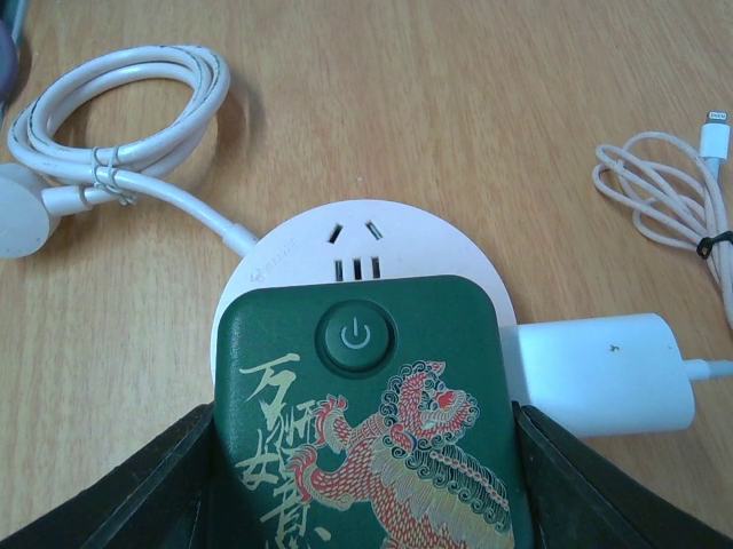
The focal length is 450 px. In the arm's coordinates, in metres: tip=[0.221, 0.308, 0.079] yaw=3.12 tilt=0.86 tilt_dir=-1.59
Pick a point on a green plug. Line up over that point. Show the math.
Green plug: at (372, 413)
Where the gripper would land: (366, 430)
Offset right in the image ≈ 0.002 m
Offset up in the image ≈ 0.002 m
Image right, in the arm's axes = (cos(yaw), sin(yaw)) = (cos(3.12), sin(3.12)) = (-1.000, 0.022)
Image up, in the arm's axes = (-sin(yaw), cos(yaw)) = (-0.022, -1.000)
Move = offset right × image right + offset up × image up = 0.002 × (-1.000, 0.022) + 0.002 × (-0.022, -1.000) = (-0.002, -0.002) m
Goal = tip + move = (0.221, 0.308) + (-0.002, -0.002) = (0.219, 0.306) m
Distance to move = √((-0.002)² + (-0.002)²) = 0.003 m
Lined up before moving (within 0.02 m)? 0.003 < 0.02, so yes
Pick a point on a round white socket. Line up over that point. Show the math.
Round white socket: at (345, 245)
Where the gripper would land: (366, 430)
Offset right in the image ≈ -0.007 m
Offset up in the image ≈ 0.065 m
Image right, in the arm's axes = (cos(yaw), sin(yaw)) = (cos(3.12), sin(3.12)) = (-1.000, 0.022)
Image up, in the arm's axes = (-sin(yaw), cos(yaw)) = (-0.022, -1.000)
Move = offset right × image right + offset up × image up = -0.007 × (-1.000, 0.022) + 0.065 × (-0.022, -1.000) = (0.006, -0.065) m
Goal = tip + move = (0.221, 0.308) + (0.006, -0.065) = (0.227, 0.243) m
Distance to move = √(0.006² + (-0.065)²) = 0.065 m
Lined up before moving (within 0.02 m)? 0.065 ≥ 0.02, so no
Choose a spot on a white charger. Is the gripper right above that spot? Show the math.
White charger: at (601, 371)
Where the gripper would land: (366, 430)
Offset right in the image ≈ 0.052 m
Offset up in the image ≈ 0.012 m
Image right, in the arm's axes = (cos(yaw), sin(yaw)) = (cos(3.12), sin(3.12)) = (-1.000, 0.022)
Image up, in the arm's axes = (-sin(yaw), cos(yaw)) = (-0.022, -1.000)
Move = offset right × image right + offset up × image up = 0.052 × (-1.000, 0.022) + 0.012 × (-0.022, -1.000) = (-0.052, -0.011) m
Goal = tip + move = (0.221, 0.308) + (-0.052, -0.011) = (0.169, 0.297) m
Distance to move = √((-0.052)² + (-0.011)²) = 0.053 m
Lined up (within 0.02 m)? 0.053 ≥ 0.02, so no
